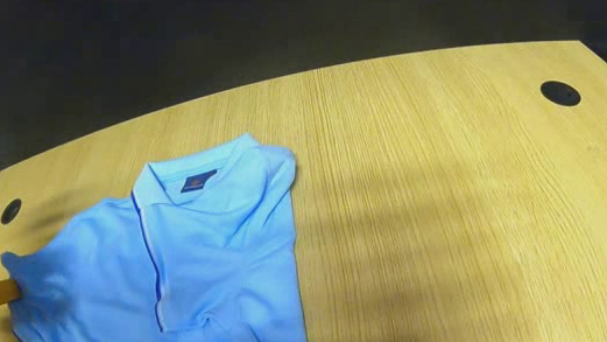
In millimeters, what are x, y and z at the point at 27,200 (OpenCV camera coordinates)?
(-455, 39, 489)

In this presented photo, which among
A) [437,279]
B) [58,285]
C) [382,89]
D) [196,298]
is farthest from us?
[382,89]

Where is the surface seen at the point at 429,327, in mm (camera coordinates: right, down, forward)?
(90, 127, 236)

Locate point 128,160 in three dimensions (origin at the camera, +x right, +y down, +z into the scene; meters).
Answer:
(-0.242, -0.021, 0.477)

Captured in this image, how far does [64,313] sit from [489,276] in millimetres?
417

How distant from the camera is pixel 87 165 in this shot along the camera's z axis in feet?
1.65

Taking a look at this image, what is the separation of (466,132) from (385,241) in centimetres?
17.3

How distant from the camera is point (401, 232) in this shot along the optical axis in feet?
0.99

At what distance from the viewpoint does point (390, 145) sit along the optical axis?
38.2 centimetres

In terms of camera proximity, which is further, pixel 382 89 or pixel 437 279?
pixel 382 89

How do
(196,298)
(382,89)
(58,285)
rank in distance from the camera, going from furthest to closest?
(382,89), (58,285), (196,298)

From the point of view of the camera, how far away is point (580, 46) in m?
0.46

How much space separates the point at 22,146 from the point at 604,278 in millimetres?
838

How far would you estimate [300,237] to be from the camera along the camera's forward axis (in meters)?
0.32

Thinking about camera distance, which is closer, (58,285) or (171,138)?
(58,285)

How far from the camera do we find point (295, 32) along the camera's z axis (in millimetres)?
450

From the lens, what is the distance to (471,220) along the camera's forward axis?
294mm

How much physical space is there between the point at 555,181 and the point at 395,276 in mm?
191

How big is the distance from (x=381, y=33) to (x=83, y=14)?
0.38m

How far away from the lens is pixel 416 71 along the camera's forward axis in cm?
47.2

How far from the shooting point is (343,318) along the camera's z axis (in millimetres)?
258

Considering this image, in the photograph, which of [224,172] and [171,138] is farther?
[171,138]

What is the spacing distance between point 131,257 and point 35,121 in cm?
36.0
